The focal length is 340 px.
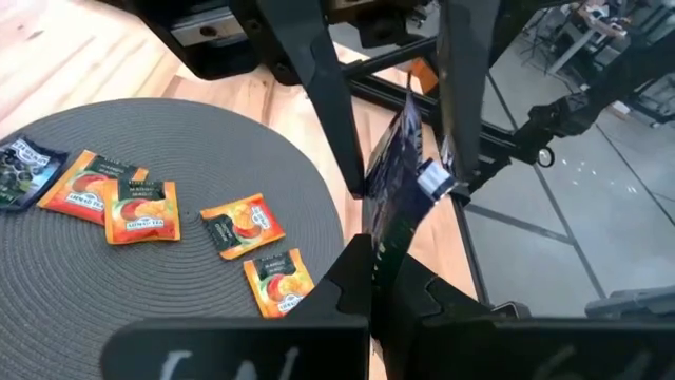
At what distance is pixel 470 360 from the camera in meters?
0.041

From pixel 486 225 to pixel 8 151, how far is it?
206.3 cm

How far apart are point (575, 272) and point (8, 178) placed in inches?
99.13

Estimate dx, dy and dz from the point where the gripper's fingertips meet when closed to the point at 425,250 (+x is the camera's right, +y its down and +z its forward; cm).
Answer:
(11.1, 6.3, 37.6)

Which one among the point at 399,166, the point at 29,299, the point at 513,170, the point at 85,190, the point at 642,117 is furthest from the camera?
the point at 642,117

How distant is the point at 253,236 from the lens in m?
0.380

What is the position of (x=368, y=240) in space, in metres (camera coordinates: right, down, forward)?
(0.008, 0.013, 0.098)

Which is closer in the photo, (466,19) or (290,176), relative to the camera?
(466,19)

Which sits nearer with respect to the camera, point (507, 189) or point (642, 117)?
point (507, 189)

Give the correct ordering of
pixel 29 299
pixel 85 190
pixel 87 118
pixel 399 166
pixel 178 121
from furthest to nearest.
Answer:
pixel 178 121
pixel 87 118
pixel 85 190
pixel 29 299
pixel 399 166

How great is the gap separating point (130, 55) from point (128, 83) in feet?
0.214

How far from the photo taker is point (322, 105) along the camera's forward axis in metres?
0.111

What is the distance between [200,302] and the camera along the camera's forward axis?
321 mm

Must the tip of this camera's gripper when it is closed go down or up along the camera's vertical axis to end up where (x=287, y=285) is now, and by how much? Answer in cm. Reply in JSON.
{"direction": "down", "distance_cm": 7.8}

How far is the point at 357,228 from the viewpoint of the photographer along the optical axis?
1.507ft

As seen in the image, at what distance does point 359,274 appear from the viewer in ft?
0.249

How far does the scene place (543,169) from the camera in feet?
9.158

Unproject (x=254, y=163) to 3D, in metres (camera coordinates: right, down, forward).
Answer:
(-0.114, -0.040, 0.454)

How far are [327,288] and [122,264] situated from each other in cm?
31.8

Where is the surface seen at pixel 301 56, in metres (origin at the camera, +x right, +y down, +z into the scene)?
(-0.013, -0.046, 0.114)

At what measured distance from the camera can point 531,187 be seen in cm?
250.9

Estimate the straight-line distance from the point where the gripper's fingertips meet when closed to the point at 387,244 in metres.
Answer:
0.031

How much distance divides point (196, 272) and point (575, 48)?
5384 millimetres

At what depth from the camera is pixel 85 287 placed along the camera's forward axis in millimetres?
291

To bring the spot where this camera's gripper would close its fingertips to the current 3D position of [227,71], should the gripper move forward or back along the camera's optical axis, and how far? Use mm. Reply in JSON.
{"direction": "forward", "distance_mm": 61}

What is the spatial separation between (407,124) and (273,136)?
42.9 centimetres
